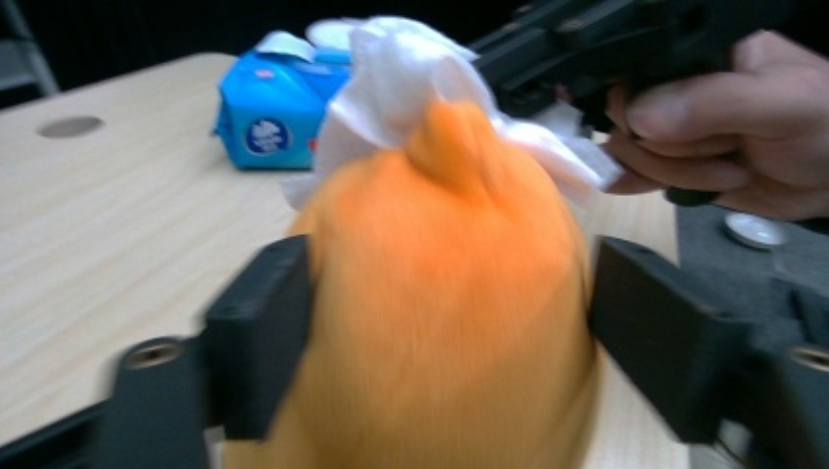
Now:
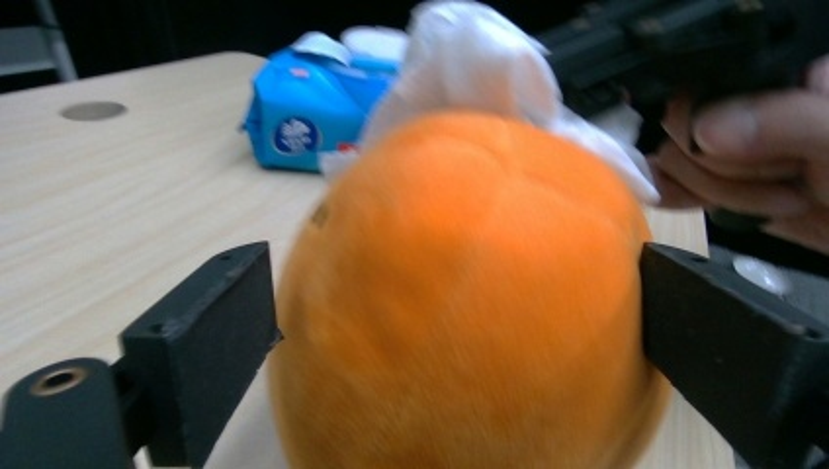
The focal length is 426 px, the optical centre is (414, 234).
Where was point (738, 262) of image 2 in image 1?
[729, 219]
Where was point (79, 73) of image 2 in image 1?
[60, 85]
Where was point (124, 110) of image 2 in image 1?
[101, 123]
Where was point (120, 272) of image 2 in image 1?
[108, 283]
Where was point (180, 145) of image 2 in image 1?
[158, 154]
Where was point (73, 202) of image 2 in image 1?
[58, 219]
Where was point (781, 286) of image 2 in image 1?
[776, 237]
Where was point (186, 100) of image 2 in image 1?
[162, 108]
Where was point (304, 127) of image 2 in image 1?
[273, 128]
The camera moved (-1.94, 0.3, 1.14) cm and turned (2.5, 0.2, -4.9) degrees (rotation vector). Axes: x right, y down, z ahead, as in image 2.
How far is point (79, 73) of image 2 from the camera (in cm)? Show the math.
Same point in image 1: (60, 85)
Lens distortion: small
Corrected for the turn = (60, 85) rotated by (-2.5, -0.2, 4.9) degrees = (76, 76)
Parallax in x = 76 - 79 = -3 px, too small to triangulate
Depth ≈ 161.4 cm
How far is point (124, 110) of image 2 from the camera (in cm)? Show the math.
Same point in image 1: (101, 123)
Lens distortion: small
Corrected for the turn = (101, 123) rotated by (-2.5, -0.2, 4.9) degrees = (112, 116)
Parallax in x = 112 - 124 = -12 px
Pixels from centre = 112 - 414 = -302 px
Depth = (focal length × move right - pixels from centre × move ahead) / parallax = (426 × (-1.94) - (-302) × 1.14) / (-12) = (-826.44 - (-344.28)) / (-12) = -482.16 / (-12) = 40.2 cm
